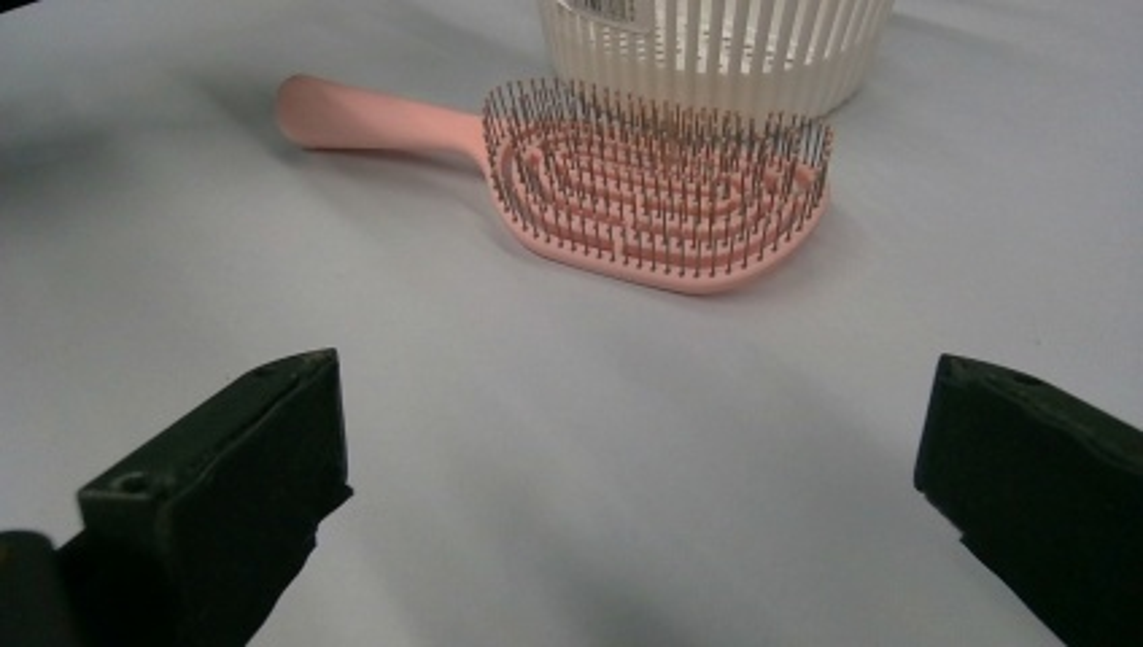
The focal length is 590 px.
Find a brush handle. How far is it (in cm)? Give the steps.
Position in the image: (335, 114)
Endpoints: (378, 149), (384, 95)
Size in pixels = sqrt((384 - 378)^2 + (149 - 95)^2) = 54 px
Physical size: about 2.2 cm
Depth = focal length * physical size / size in pixels = 590 * 2.2 / 54 = 24.0 cm
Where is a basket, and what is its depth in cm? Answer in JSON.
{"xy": [756, 57], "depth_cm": 20.7}
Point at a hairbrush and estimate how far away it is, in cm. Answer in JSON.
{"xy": [664, 195], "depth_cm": 20.0}
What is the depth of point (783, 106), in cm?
22.2
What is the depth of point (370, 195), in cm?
24.3
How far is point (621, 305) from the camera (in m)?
0.192
